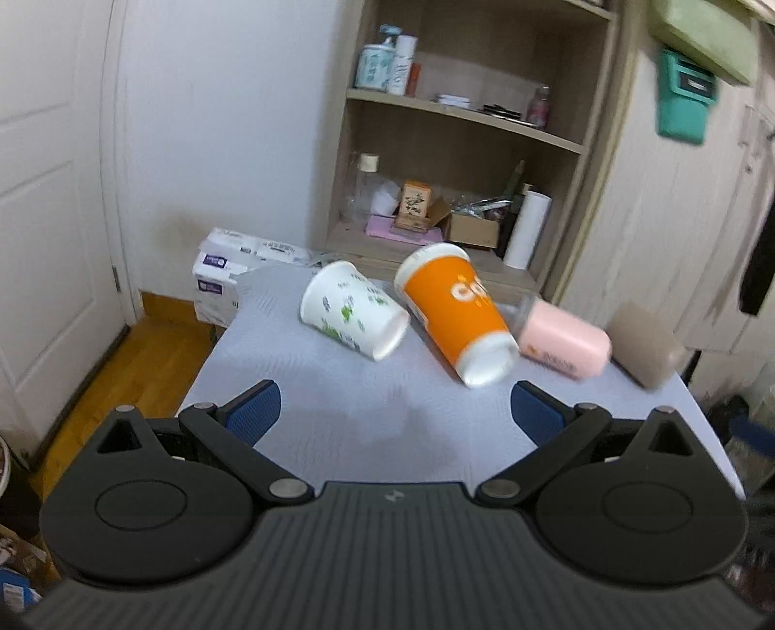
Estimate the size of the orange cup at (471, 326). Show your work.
Actual size ≈ 15.2 cm
Edges: (416, 251), (505, 372)
Apparent size = √((505 - 416)² + (372 - 251)²) = 150 px
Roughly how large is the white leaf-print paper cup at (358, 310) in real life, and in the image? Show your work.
Actual size ≈ 10.1 cm
Edges: (309, 283), (404, 335)
Apparent size = √((404 - 309)² + (335 - 283)²) = 108 px
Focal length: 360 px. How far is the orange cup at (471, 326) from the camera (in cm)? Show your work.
Distance = focal length · actual size / apparent size = 360 · 15.2 / 150 = 36.5 cm
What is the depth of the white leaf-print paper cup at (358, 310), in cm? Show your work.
Distance = focal length · actual size / apparent size = 360 · 10.1 / 108 = 33.7 cm
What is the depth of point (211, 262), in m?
0.828
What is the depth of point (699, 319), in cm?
69.3
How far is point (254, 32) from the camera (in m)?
0.760
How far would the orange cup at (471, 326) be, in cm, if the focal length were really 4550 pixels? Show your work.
Distance = focal length · actual size / apparent size = 4550 · 15.2 / 150 = 461.1 cm
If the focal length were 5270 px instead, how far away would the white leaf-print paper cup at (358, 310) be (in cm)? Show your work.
Distance = focal length · actual size / apparent size = 5270 · 10.1 / 108 = 492.8 cm
